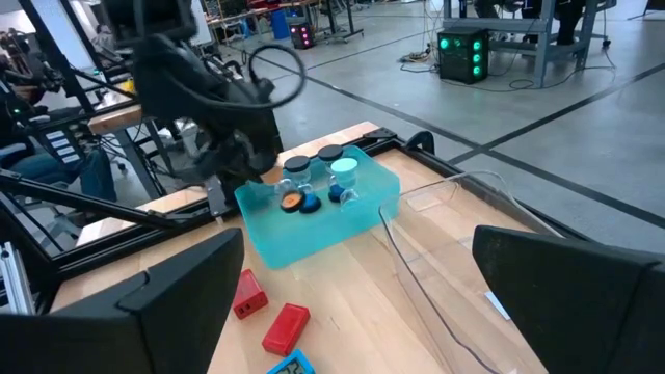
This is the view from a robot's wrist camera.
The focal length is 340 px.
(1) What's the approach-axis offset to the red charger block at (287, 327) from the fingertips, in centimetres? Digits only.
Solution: 23.0
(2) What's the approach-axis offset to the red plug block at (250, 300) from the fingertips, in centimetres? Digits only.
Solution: 27.5
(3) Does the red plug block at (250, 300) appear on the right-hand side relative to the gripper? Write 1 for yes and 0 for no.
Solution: 0
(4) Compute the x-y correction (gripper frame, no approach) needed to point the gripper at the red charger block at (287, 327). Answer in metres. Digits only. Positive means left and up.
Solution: (+0.065, -0.255)
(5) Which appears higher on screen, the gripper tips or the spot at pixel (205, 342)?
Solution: the gripper tips
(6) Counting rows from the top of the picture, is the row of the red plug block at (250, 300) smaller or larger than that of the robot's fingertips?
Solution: larger
